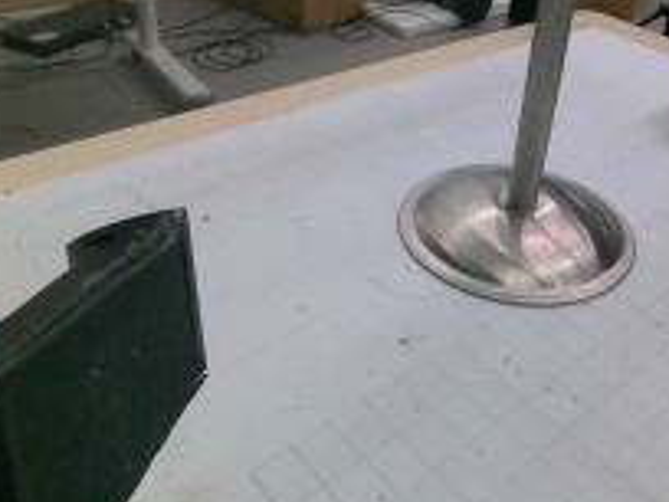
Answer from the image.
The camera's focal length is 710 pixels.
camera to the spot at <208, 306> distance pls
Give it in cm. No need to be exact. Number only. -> 39
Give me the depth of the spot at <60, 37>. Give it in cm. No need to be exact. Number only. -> 217
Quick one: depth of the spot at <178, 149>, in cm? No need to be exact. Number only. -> 52
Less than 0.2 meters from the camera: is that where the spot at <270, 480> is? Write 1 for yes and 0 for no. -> 0
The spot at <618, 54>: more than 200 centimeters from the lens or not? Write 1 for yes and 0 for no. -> 0
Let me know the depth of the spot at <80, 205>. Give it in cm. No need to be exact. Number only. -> 46
